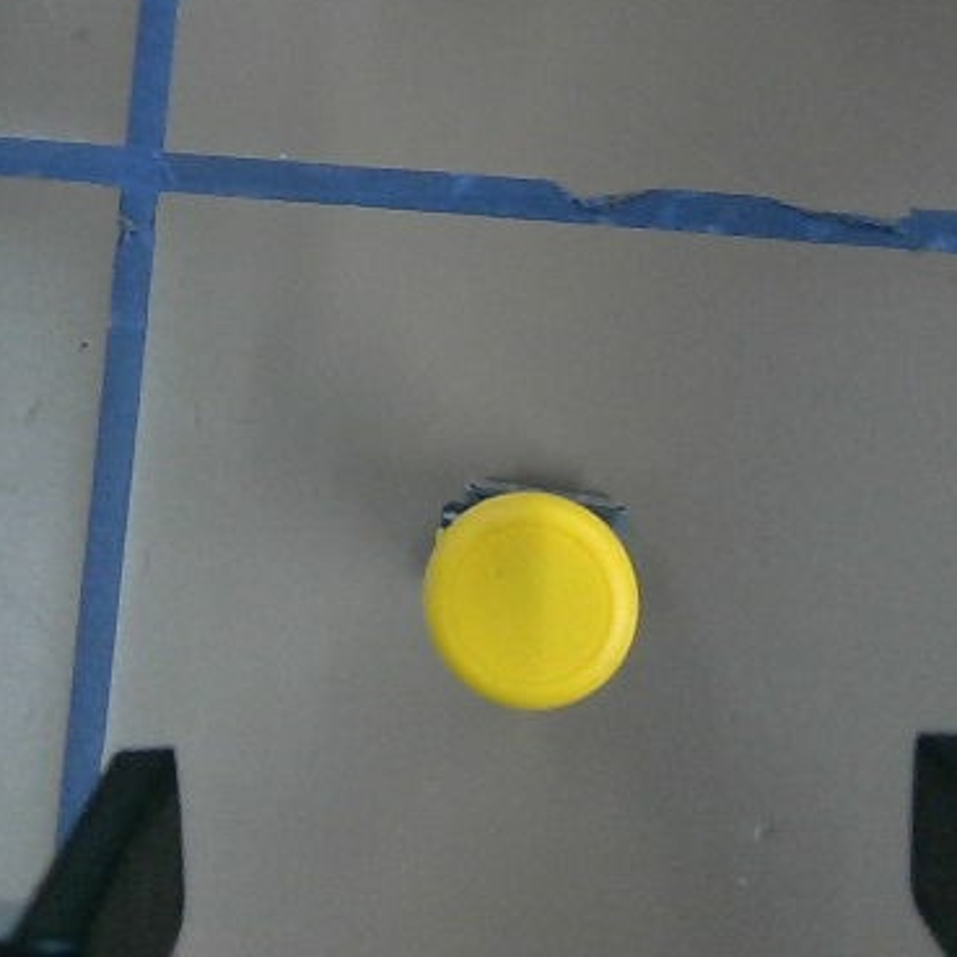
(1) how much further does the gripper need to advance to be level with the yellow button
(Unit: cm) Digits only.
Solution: 8.9
